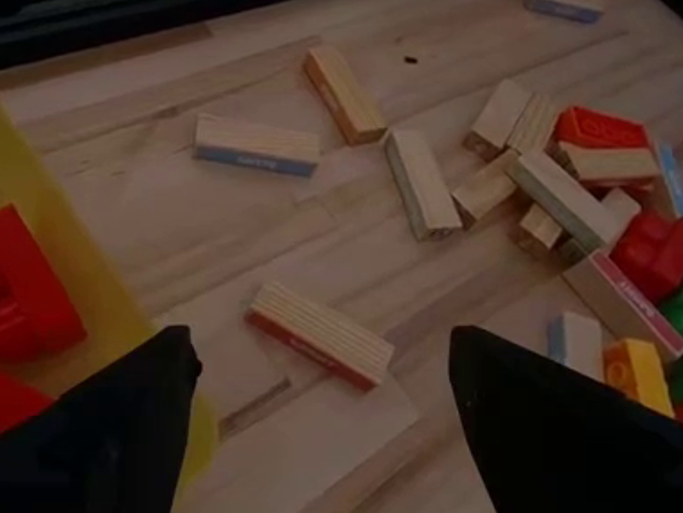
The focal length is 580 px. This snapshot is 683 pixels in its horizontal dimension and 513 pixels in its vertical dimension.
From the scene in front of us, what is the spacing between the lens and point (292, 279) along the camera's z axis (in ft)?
1.056

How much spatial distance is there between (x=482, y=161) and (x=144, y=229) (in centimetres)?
24.3

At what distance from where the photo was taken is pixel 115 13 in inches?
13.92

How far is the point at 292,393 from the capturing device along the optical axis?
29.0 centimetres

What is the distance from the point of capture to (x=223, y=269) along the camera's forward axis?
31.0 cm

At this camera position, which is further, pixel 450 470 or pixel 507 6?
pixel 507 6

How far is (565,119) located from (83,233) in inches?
14.00

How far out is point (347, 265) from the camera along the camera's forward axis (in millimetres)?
340

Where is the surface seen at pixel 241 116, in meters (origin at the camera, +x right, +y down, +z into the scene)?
(-0.064, -0.090, 0.367)

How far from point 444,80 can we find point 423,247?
0.160 meters

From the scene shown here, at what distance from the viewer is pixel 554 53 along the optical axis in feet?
1.724

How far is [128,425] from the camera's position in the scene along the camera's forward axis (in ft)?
0.222

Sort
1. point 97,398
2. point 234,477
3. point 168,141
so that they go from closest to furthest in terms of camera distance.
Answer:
point 97,398 → point 234,477 → point 168,141

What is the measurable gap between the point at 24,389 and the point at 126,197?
0.419 feet

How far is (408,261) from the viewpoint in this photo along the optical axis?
0.356m

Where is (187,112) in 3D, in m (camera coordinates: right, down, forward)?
(-0.096, -0.090, 0.354)

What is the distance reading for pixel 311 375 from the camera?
29.8 centimetres

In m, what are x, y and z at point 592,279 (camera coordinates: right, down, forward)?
(0.154, 0.015, 0.379)

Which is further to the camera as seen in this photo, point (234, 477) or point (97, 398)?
point (234, 477)

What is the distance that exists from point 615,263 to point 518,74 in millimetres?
182

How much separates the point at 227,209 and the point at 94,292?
102 mm

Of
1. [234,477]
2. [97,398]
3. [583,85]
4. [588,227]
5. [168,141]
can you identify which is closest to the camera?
[97,398]
